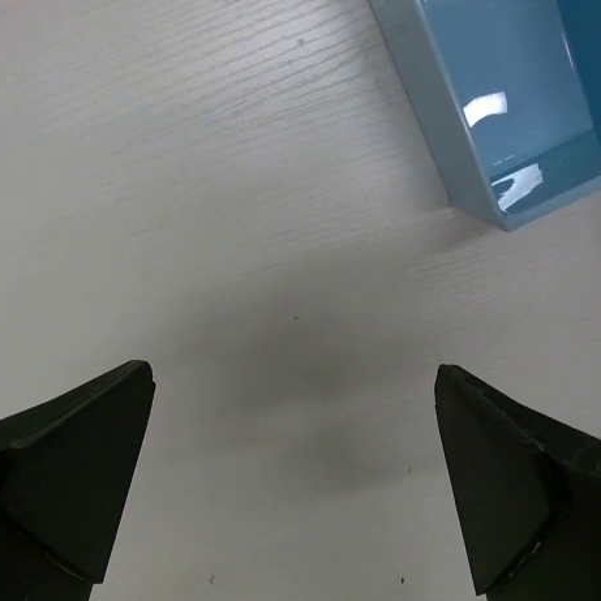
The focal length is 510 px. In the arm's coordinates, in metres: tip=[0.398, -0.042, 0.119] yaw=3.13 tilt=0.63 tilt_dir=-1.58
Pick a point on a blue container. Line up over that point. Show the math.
Blue container: pixel (546, 101)
Going straight down, the gripper lands at: (301, 296)
Gap right in the image ≈ 0.108 m
Gap up in the image ≈ 0.090 m
Image right, in the arm's axes = (cos(yaw), sin(yaw)) = (cos(3.13), sin(3.13)) = (-1.000, 0.012)
Image up, in the arm's axes = (-sin(yaw), cos(yaw)) = (-0.012, -1.000)
Move = gap right × image right + gap up × image up = 0.108 × (-1.000, 0.012) + 0.090 × (-0.012, -1.000) = (-0.109, -0.089) m
New position = tip + move = (0.398, -0.042) + (-0.109, -0.089) = (0.289, -0.131) m
Distance to move = √((-0.109)² + (-0.089)²) = 0.141 m
Lined up already (within 0.02 m)? 0.141 ≥ 0.02, so no
